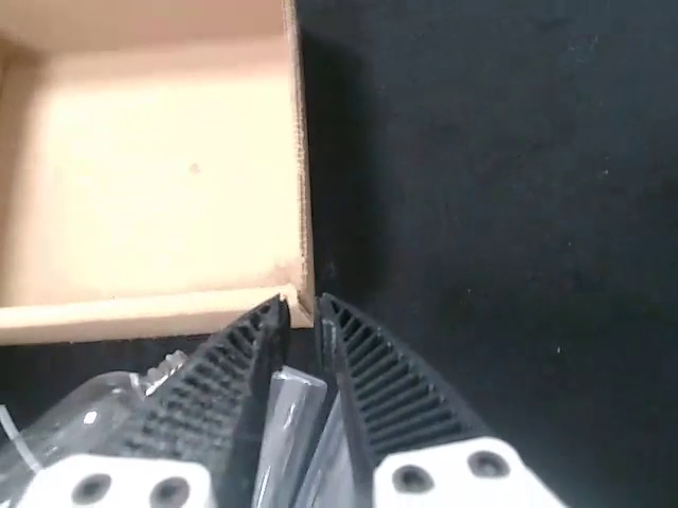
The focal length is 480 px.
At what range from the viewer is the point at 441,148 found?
0.703ft

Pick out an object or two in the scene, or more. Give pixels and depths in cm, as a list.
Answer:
- box (160, 180): 22.1 cm

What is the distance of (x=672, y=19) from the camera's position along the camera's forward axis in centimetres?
22.1

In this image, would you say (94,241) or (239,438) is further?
(94,241)

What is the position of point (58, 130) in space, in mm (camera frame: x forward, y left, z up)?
(234, 133, 57)

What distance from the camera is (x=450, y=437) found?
8.5 centimetres

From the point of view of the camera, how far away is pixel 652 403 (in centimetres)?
17.6

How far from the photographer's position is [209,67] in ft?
0.78

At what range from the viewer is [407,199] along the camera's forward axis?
0.685ft

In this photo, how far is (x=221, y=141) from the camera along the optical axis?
0.734 ft

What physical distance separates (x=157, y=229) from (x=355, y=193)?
9.0cm

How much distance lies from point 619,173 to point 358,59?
0.13m

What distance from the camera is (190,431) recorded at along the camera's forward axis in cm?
8.6

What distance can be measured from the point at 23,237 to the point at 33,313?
0.292ft

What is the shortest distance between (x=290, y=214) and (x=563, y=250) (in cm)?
11.4

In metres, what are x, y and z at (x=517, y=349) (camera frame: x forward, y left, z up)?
(0.186, -0.071, -0.039)

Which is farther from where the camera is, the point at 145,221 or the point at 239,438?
the point at 145,221
